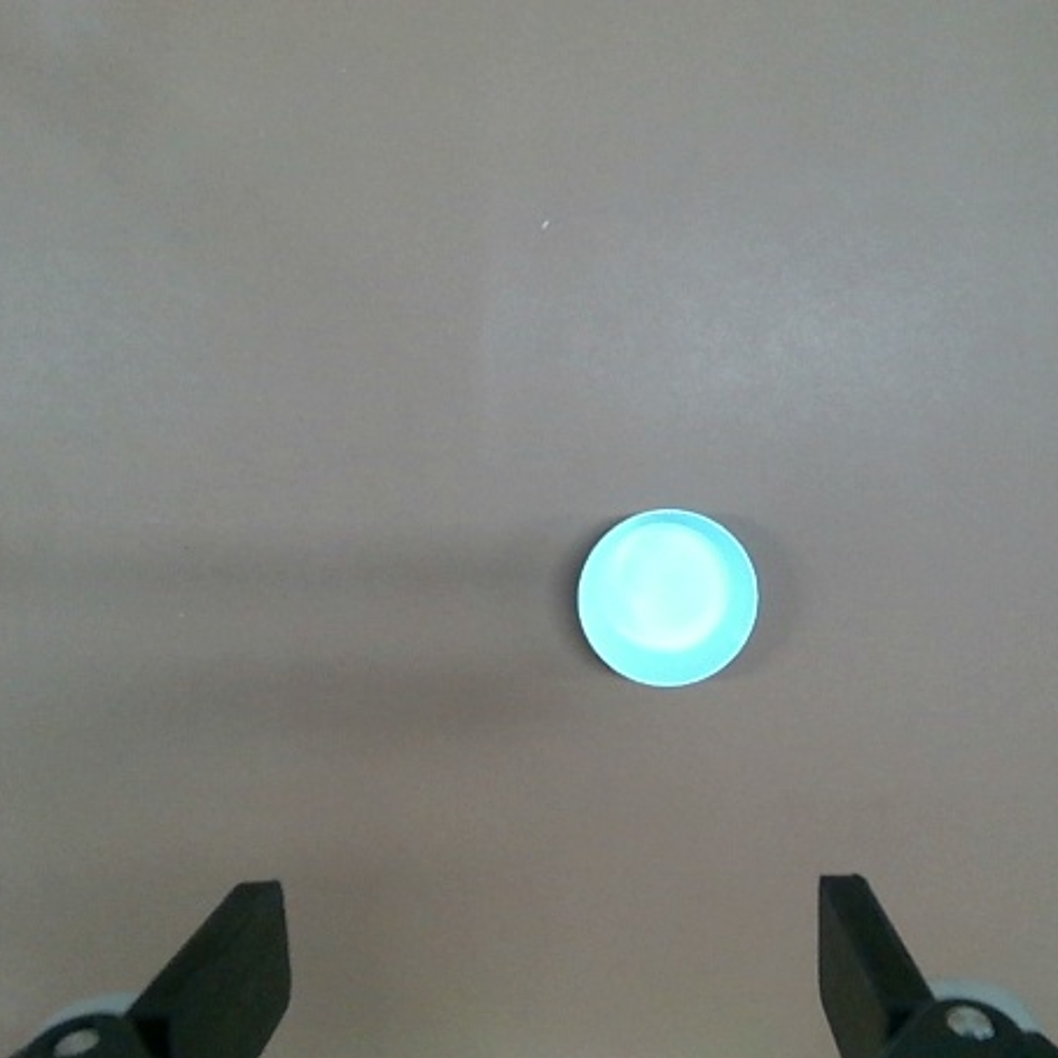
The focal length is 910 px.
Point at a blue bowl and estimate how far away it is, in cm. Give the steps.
Pixel: (666, 596)
Edges: (578, 597), (757, 597)
Span in pixels = 757 - 578 = 179 px
True span ≈ 12.2 cm
Distance = focal length × true span / span in pixels = 910 × 12.2 / 179 = 62.0 cm
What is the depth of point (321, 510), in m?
0.631
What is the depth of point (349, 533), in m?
0.633
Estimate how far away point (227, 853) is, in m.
0.670
